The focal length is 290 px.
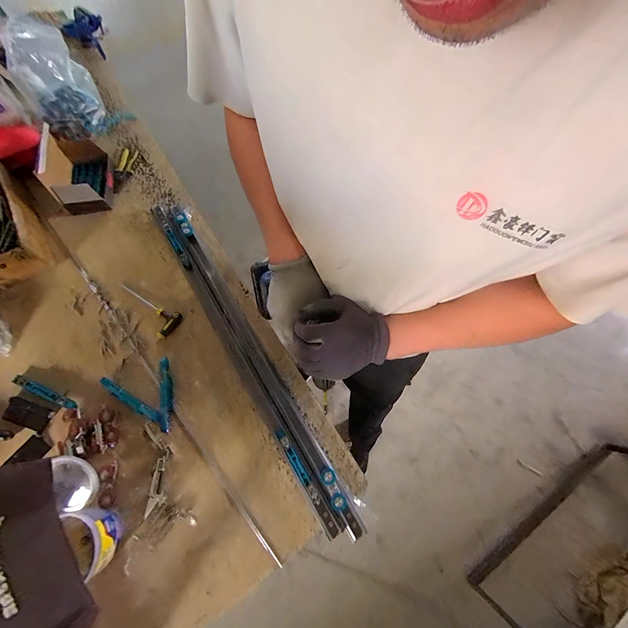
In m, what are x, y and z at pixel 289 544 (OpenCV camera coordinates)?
(-0.048, 0.457, 0.585)

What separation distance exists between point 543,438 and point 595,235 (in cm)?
176.3

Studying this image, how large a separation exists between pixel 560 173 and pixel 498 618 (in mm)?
1792

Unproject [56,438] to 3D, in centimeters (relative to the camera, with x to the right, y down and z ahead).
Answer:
(-55.8, 26.9, 63.9)

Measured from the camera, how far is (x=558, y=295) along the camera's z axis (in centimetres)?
32.5

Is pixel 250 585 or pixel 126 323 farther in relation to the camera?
pixel 126 323

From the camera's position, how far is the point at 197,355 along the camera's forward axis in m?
0.713

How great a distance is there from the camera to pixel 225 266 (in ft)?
2.633

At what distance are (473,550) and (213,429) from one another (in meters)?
1.436

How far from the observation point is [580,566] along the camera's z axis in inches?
53.68

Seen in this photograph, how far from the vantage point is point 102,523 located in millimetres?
538

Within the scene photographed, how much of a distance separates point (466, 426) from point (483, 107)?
1.654 m

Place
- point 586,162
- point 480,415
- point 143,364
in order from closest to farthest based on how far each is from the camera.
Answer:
1. point 586,162
2. point 143,364
3. point 480,415

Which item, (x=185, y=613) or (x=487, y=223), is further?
(x=185, y=613)

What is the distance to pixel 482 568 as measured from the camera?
1.319 metres

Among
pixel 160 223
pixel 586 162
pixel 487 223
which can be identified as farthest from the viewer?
pixel 160 223

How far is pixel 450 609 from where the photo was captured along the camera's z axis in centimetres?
123.8

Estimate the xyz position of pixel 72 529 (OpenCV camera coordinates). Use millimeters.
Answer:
(-442, 395, 540)

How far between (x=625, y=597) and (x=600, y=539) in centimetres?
23.4

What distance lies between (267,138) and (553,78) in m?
0.248

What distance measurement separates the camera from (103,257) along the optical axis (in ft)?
2.593

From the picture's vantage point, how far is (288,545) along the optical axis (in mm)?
585
